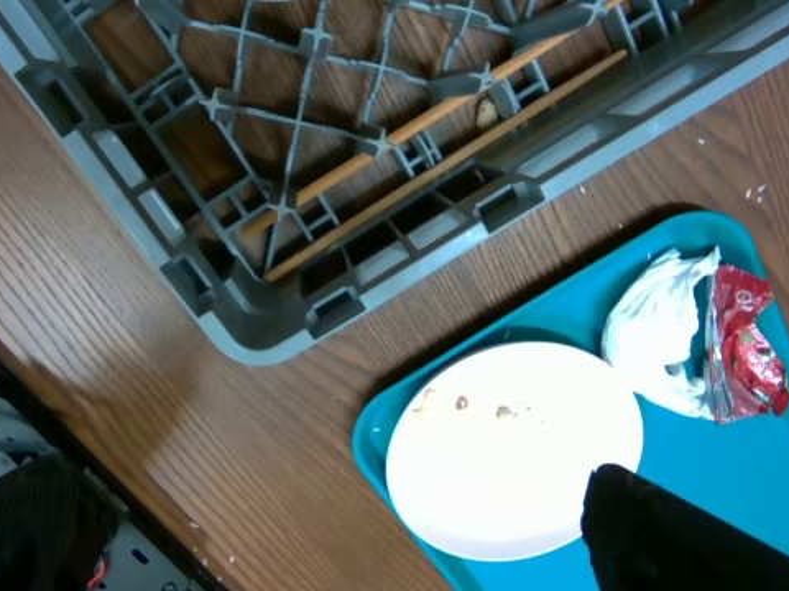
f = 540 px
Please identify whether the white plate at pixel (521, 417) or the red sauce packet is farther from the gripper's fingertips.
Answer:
red sauce packet
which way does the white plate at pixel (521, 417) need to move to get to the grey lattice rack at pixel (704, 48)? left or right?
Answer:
right
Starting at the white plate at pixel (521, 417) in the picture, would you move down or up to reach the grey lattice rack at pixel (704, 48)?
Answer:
up
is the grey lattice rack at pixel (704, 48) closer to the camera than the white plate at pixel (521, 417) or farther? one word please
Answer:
closer
